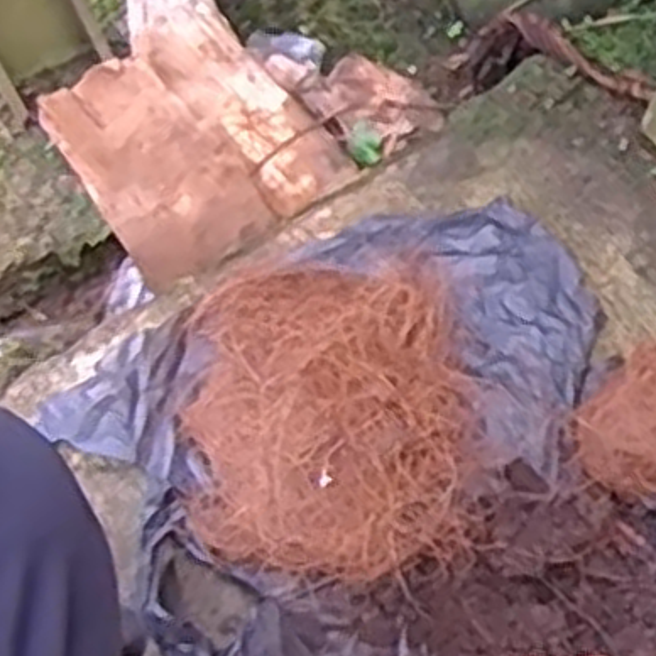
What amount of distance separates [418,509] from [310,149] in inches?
11.33

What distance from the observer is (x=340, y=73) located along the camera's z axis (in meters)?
0.850

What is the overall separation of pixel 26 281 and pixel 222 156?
0.154 metres

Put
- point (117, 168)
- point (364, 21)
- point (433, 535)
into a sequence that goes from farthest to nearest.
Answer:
point (364, 21)
point (117, 168)
point (433, 535)

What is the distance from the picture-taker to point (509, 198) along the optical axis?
0.713 m

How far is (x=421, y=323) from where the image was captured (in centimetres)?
60.8

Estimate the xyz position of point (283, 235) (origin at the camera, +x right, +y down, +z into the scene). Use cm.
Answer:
(-2.8, -5.9, 72.6)

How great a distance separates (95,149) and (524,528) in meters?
0.375

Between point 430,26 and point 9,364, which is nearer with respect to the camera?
point 9,364

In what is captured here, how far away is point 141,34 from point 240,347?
0.818 feet

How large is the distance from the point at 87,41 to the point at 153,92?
62mm

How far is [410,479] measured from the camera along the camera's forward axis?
1.938 ft

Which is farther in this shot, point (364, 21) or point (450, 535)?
point (364, 21)

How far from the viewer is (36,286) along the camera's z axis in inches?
30.39

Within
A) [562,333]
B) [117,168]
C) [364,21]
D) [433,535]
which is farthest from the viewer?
[364,21]

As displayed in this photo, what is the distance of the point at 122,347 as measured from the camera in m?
0.679

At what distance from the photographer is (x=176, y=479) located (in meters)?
0.647

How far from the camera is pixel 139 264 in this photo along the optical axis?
0.753m

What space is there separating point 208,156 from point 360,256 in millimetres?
133

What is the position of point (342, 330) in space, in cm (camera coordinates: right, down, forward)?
(0.8, 0.1, 61.5)

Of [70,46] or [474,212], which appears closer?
[474,212]

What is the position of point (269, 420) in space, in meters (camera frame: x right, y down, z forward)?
(-0.031, 0.049, 0.609)

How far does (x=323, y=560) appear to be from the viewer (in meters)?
0.578
